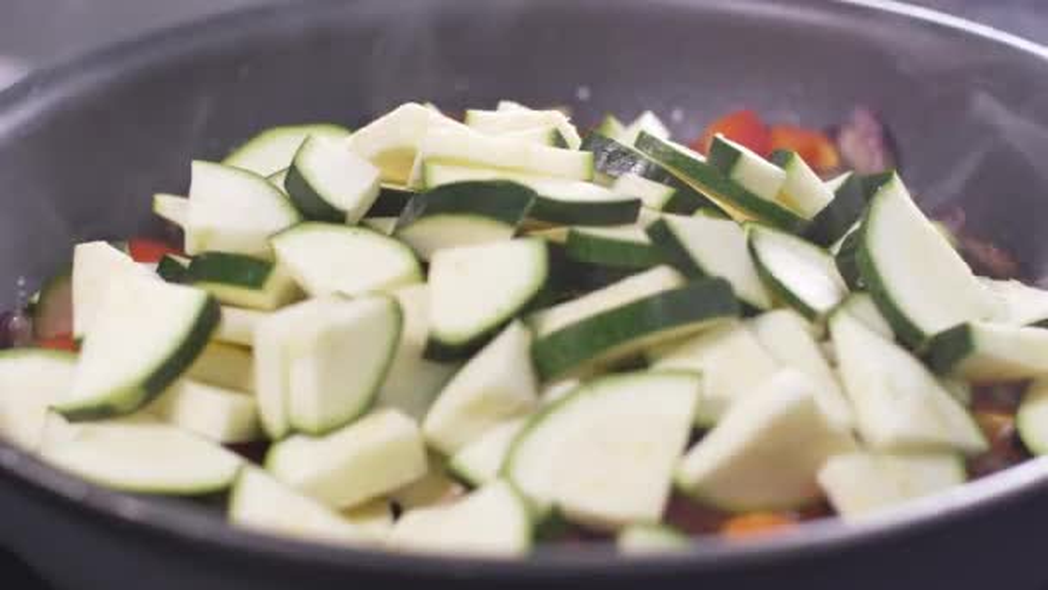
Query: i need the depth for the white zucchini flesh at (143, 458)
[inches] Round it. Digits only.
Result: 13
